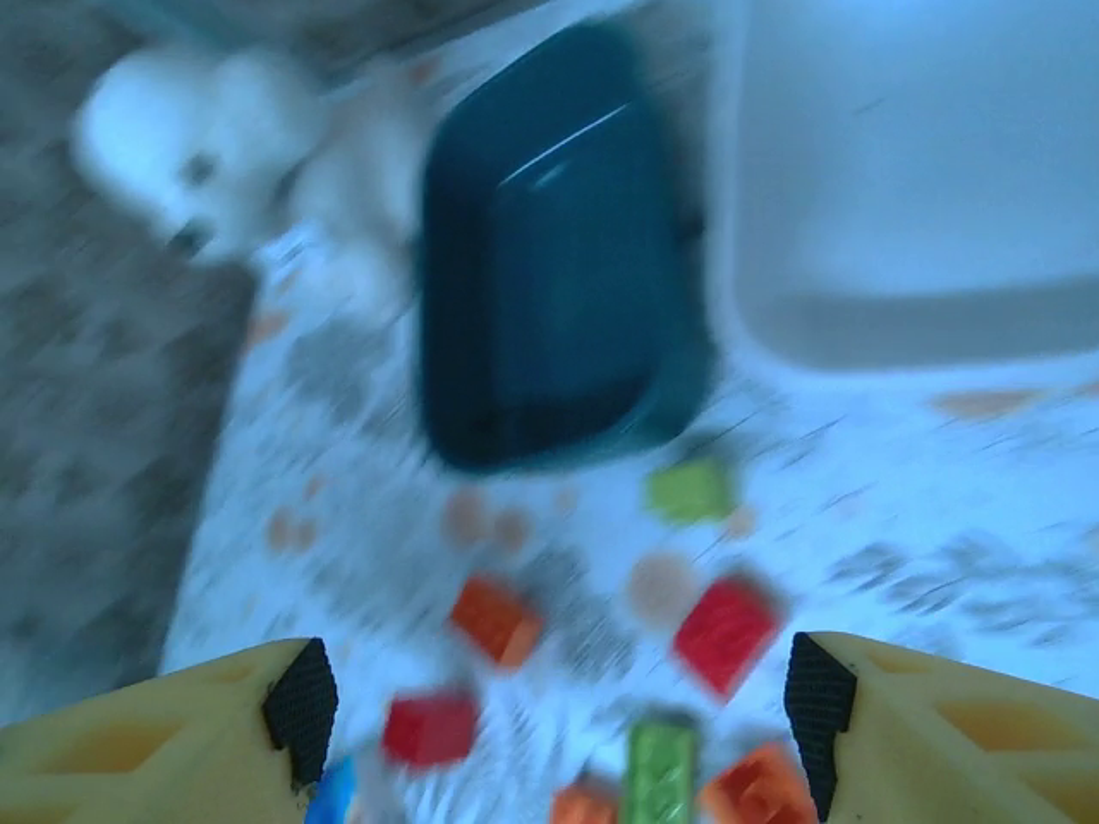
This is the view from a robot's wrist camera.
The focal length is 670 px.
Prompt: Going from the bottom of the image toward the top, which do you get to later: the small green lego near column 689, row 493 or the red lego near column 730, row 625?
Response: the small green lego

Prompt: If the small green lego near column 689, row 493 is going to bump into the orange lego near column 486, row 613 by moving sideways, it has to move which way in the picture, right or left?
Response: left

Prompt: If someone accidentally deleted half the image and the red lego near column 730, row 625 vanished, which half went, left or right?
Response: right

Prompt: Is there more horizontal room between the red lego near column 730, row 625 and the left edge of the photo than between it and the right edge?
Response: yes

